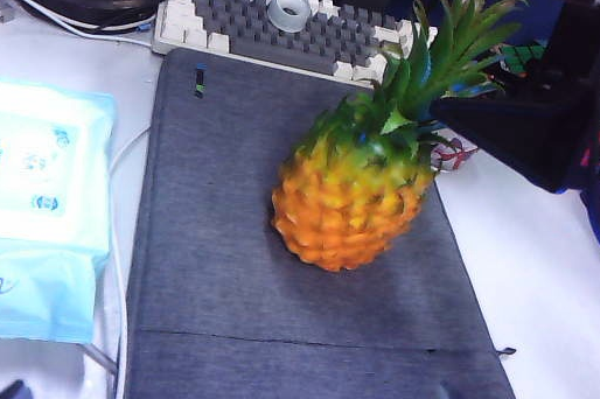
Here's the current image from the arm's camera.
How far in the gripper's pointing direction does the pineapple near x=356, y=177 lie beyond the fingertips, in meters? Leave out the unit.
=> 0.236
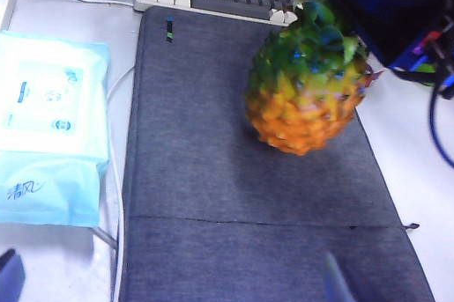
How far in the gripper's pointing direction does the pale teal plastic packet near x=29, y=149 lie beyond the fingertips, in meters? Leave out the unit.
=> 0.194
